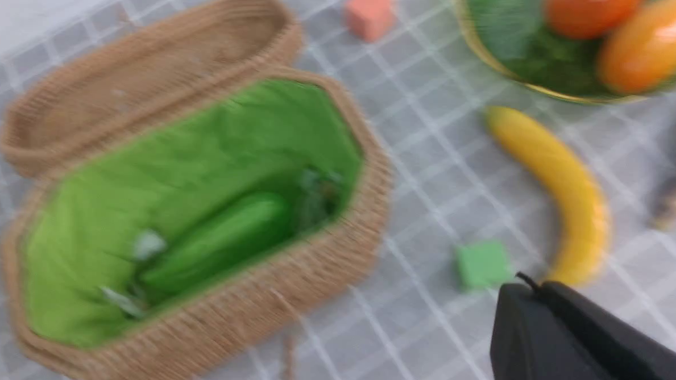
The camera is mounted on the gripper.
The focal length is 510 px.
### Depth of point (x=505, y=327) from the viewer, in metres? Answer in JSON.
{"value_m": 0.108}

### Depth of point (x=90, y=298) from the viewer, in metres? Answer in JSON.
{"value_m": 0.371}

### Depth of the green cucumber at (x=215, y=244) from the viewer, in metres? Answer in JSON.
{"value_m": 0.419}

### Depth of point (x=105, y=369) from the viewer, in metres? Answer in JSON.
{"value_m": 0.307}

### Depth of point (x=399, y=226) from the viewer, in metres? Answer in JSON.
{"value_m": 0.469}

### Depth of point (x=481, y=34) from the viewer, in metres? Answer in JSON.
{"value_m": 0.533}

